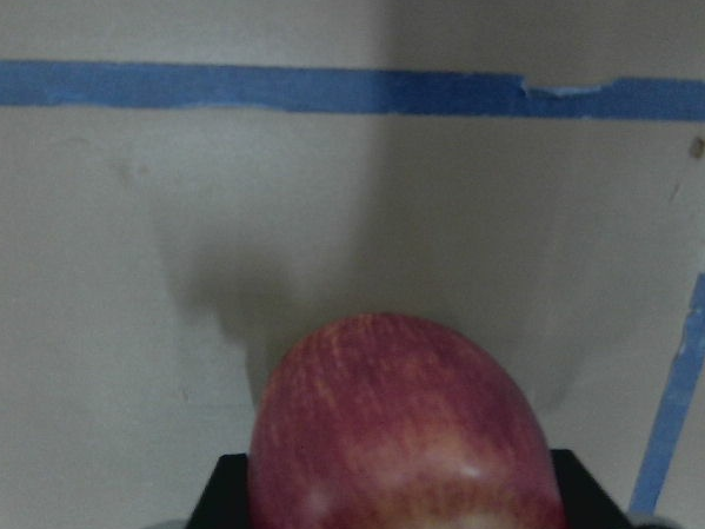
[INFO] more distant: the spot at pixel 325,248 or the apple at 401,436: spot at pixel 325,248
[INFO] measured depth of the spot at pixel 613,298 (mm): 161
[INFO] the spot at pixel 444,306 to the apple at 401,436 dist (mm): 52
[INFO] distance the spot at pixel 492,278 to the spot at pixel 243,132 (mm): 80
